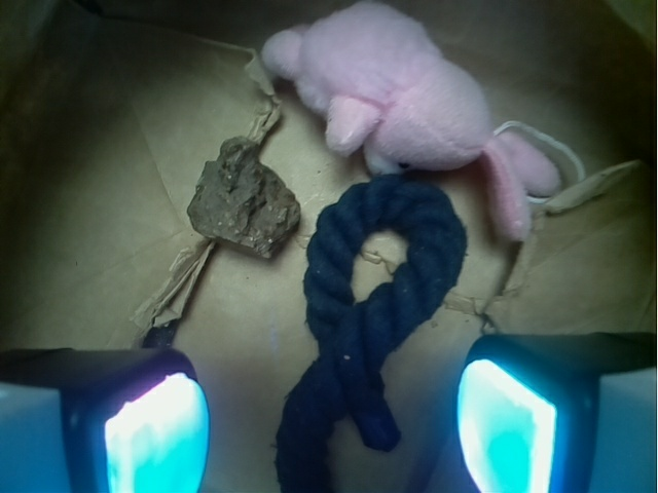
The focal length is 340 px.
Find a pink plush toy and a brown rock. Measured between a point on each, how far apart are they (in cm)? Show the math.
Pink plush toy: at (397, 87), depth ≈ 9.1 cm
Brown rock: at (245, 199), depth ≈ 9.7 cm
Difference in the image plane ≈ 5.2 cm
Depth difference = 9.7 - 9.1 = 0.6 cm
Straight-line distance = √(difference in the image plane² + depth difference²) = √(5.2² + 0.6²) = 5.2 cm
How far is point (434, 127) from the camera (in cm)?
9.2
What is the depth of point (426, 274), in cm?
9.1
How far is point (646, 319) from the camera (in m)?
0.101
